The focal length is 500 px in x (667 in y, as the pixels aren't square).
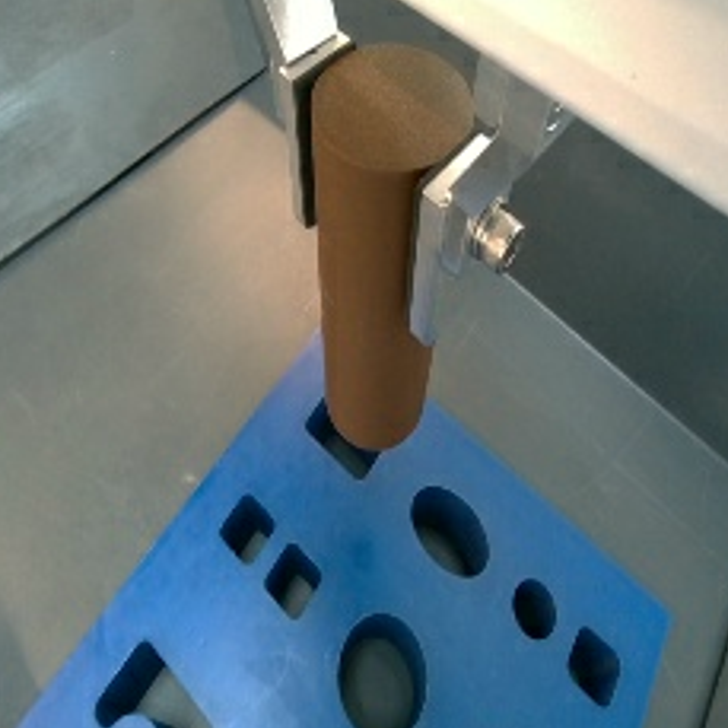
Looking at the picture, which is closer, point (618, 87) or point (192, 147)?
point (618, 87)

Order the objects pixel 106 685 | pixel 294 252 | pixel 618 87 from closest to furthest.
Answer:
pixel 618 87, pixel 106 685, pixel 294 252

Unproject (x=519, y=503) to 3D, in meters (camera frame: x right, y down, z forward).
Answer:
(0.087, 0.059, 0.282)

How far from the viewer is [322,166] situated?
0.119 meters

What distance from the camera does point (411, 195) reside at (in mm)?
114

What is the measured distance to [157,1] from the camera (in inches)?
17.28

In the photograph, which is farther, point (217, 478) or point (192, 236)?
point (192, 236)

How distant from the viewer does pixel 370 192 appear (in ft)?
0.372

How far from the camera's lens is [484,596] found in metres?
0.260

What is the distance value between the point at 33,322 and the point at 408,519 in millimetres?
304

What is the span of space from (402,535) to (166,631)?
0.408 ft

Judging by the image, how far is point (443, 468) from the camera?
287mm

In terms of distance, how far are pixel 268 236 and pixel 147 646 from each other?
250mm

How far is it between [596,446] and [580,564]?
0.342 feet

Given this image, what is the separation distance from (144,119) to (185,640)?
13.77 inches

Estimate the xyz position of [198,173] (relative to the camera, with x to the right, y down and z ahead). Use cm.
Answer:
(-14.9, -12.9, 43.9)

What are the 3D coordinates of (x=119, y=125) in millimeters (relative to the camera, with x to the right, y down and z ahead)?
(-217, -158, 427)

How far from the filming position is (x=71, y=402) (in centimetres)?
34.3

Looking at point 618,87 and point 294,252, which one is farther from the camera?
point 294,252

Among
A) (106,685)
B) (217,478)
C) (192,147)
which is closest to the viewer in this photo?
(106,685)

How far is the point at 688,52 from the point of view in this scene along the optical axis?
0.061 m

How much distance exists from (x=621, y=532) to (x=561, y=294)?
0.138m

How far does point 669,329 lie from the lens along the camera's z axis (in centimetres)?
34.1
